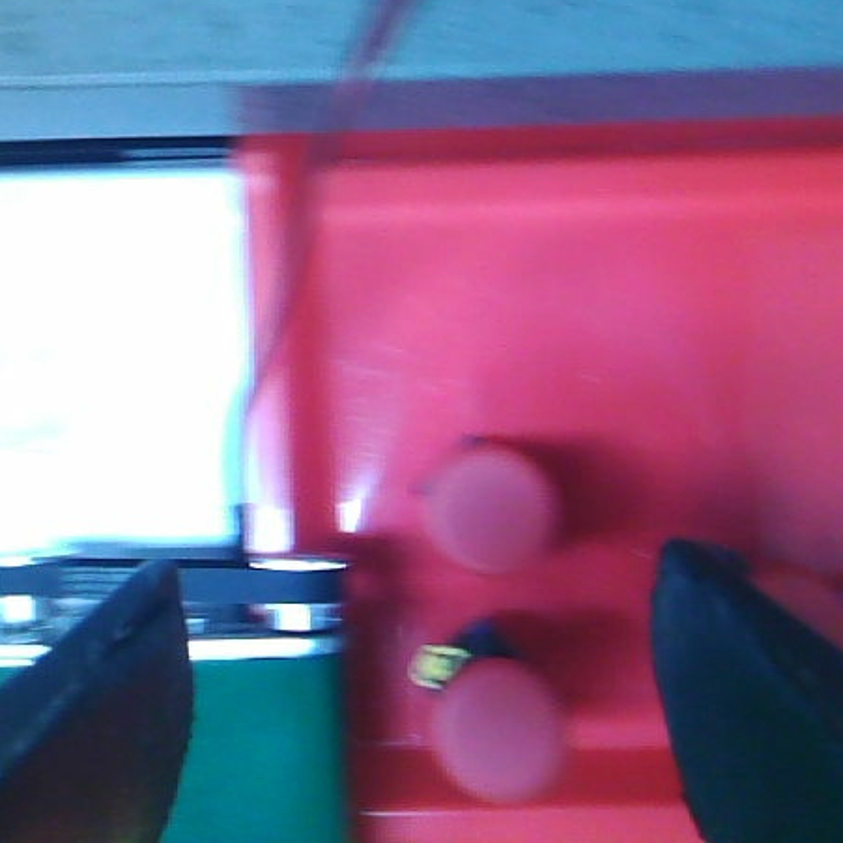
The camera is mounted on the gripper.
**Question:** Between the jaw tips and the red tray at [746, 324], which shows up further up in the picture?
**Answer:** The red tray at [746, 324]

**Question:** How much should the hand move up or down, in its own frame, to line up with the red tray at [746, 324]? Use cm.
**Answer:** Down by 3.0 centimetres

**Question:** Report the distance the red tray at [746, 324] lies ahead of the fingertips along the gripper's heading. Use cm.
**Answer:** Approx. 22.3 centimetres

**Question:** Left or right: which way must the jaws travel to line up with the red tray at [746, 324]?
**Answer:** Right

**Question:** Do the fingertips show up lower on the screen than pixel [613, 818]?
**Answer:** No

